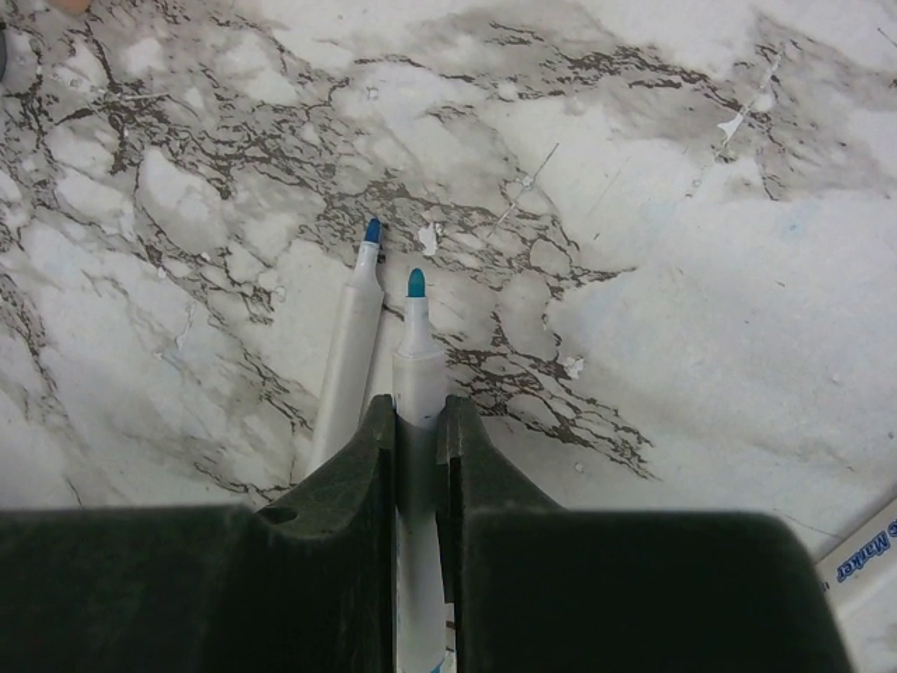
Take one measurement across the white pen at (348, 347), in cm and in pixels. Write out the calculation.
Actual size ≈ 1.2 cm
Endpoints: (331, 344), (371, 351)
Apparent size = √((371 − 331)² + (351 − 344)²) = 41 px
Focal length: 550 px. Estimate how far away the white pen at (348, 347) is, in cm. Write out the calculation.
Distance = focal length × actual size / apparent size = 550 × 1.2 / 41 = 16.1 cm
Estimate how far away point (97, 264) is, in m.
0.186
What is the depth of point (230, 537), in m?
0.036
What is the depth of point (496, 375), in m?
0.161
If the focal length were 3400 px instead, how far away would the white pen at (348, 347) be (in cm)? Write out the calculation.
Distance = focal length × actual size / apparent size = 3400 × 1.2 / 41 = 99.5 cm
